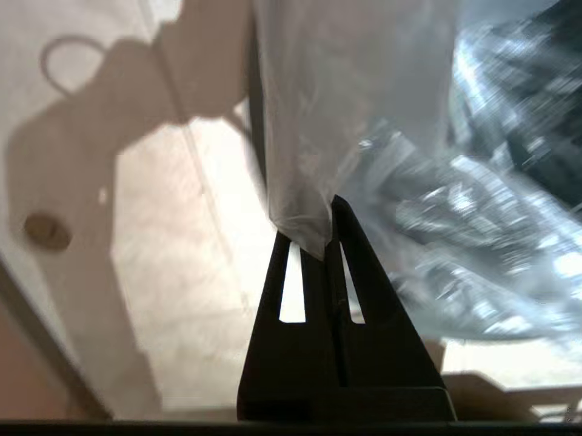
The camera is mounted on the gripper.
The actual distance between the surface at x=573, y=389 and the surface at x=204, y=306 is close to 65.2 centimeters.
The camera sees the surface at x=204, y=306 at a depth of 58.2 centimeters.
Looking at the surface at x=573, y=389 and the surface at x=45, y=345, what sits nearer the lens is the surface at x=45, y=345.
Going straight from the surface at x=467, y=353 to the surface at x=82, y=366 covers 62.6 centimeters.
The photo places the surface at x=82, y=366 at a depth of 62.8 centimeters.
Comparing how far the surface at x=178, y=235 and the surface at x=467, y=353 are from the camera, the farther is the surface at x=467, y=353.
